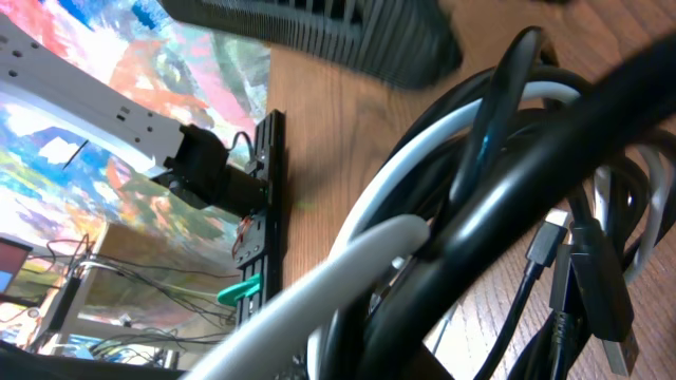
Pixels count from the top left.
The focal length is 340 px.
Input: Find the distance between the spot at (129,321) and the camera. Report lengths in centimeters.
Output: 7.5 cm.
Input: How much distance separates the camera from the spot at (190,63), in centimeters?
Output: 95.3 cm.
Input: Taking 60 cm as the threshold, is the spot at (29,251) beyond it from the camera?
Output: Yes.
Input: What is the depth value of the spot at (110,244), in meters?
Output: 1.384 m.
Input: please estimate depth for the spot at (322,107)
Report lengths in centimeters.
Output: 54.4 cm.
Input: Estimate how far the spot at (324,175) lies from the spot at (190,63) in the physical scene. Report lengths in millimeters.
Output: 710 mm.
